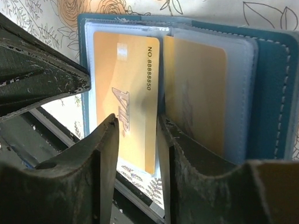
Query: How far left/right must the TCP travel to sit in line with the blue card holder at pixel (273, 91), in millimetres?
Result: It comes to 51 millimetres to the right.
